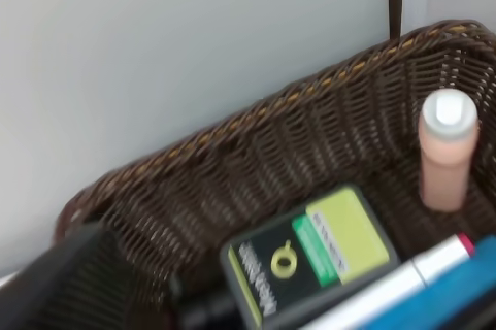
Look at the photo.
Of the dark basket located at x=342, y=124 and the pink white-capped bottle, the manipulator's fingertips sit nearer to the pink white-capped bottle.
